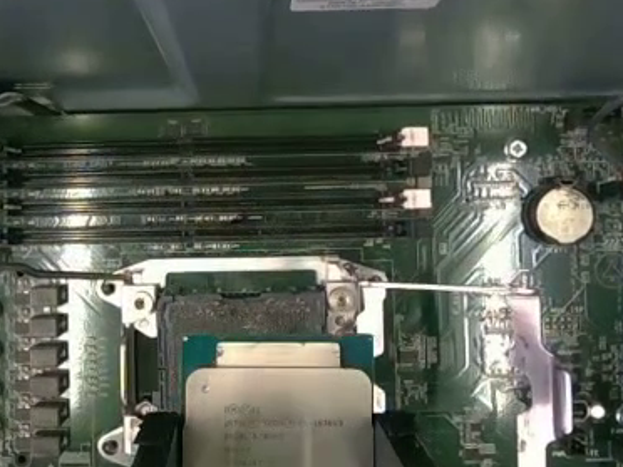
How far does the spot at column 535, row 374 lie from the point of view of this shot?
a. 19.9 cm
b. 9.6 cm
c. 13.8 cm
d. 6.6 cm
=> a
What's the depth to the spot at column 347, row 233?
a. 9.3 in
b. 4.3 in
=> a
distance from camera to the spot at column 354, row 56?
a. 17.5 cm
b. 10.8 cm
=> a
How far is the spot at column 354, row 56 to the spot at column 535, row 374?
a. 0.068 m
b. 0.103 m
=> b
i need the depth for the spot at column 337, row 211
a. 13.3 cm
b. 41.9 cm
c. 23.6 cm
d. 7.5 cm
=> c
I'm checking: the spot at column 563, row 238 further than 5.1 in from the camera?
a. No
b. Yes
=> b
